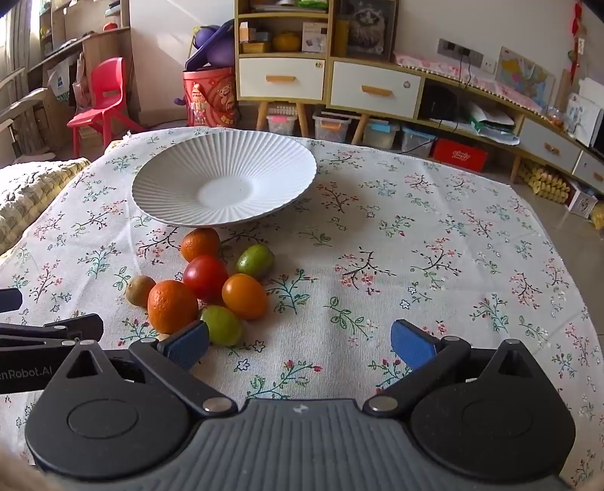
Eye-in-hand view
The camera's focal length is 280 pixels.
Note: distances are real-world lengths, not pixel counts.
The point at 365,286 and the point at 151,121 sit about 174cm from each other.
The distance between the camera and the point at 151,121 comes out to 140cm.
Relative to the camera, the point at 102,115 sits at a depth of 92cm.
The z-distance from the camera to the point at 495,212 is 35cm.
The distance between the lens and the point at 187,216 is 25cm.
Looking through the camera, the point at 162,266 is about 24cm away.
